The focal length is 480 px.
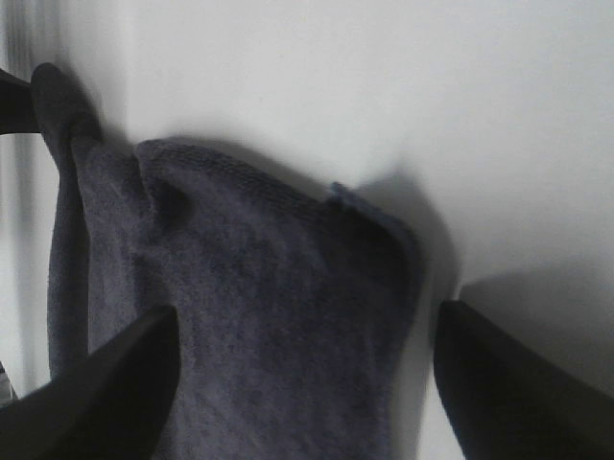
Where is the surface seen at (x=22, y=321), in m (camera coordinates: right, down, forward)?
(-0.269, 0.102, 0.459)

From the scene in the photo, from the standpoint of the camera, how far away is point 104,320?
0.976 ft

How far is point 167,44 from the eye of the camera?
0.202 m

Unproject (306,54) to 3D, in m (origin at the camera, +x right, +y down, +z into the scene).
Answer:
(0.000, -0.049, 0.148)

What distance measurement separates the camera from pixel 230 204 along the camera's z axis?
17.1cm

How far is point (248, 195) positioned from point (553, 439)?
0.363ft

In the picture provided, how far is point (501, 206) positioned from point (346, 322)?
0.061m

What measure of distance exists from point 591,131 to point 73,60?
0.268 meters

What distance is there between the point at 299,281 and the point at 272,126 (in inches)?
2.11

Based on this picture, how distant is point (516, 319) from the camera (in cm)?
11.5

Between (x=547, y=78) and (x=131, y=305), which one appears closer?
(x=547, y=78)

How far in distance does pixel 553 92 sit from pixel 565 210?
25 mm

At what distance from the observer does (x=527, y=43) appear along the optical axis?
103mm

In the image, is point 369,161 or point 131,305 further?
point 131,305

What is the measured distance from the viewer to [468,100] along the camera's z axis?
0.114m

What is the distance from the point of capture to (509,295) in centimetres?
11.5

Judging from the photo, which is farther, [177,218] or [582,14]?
[177,218]

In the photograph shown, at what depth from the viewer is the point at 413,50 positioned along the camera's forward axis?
4.82 inches

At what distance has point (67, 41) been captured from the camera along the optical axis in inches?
10.81

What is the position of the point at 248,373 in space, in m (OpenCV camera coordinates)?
(-0.023, 0.064, 0.194)

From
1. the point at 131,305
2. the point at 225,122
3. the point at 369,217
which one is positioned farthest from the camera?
the point at 131,305

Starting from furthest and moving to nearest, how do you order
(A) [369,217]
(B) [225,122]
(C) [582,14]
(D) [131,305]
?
1. (D) [131,305]
2. (B) [225,122]
3. (A) [369,217]
4. (C) [582,14]

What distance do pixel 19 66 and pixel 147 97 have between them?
0.612 feet
